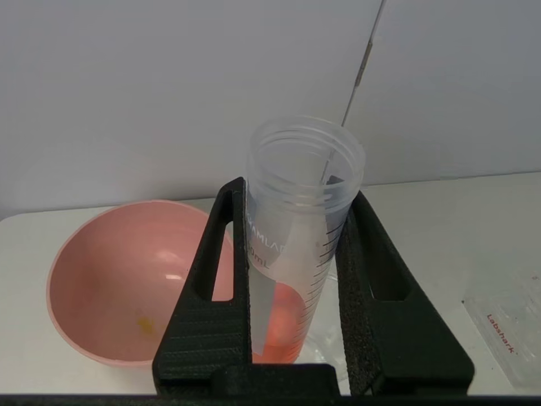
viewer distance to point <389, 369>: 6.5 cm
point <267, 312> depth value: 12.8 cm
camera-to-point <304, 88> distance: 35.9 cm
